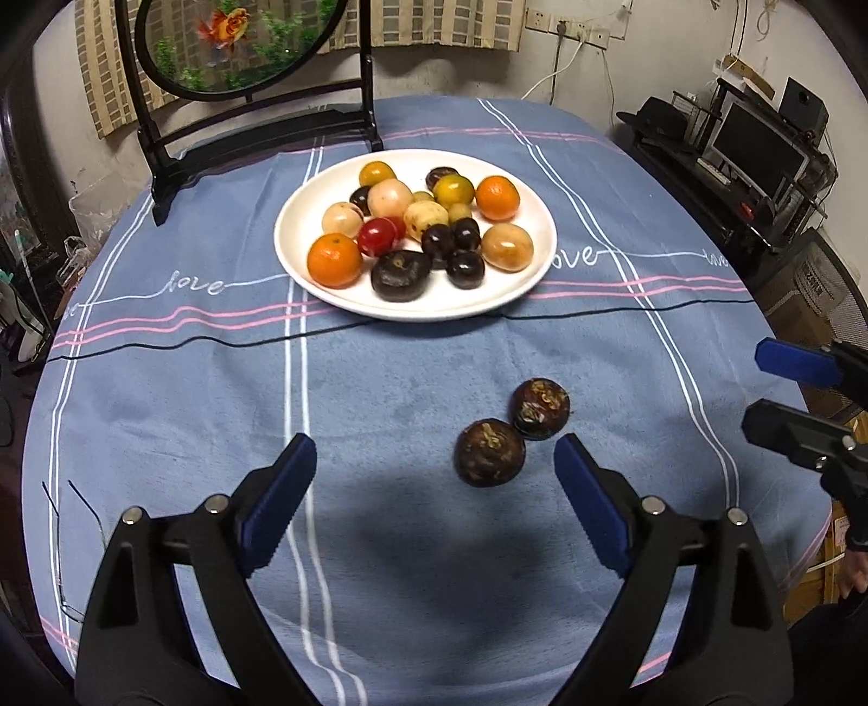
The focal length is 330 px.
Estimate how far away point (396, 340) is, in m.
0.25
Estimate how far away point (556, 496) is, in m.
0.18
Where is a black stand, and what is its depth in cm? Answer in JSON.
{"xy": [173, 175], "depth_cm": 35.1}
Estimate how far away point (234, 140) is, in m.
0.36
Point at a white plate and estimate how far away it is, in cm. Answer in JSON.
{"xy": [297, 229], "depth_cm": 28.4}
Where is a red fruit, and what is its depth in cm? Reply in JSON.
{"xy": [378, 236], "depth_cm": 24.2}
